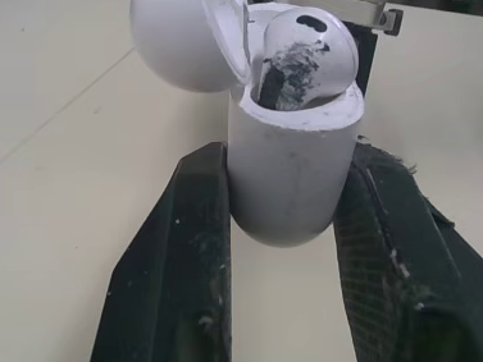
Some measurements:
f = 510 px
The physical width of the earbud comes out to 1.4 centimetres.
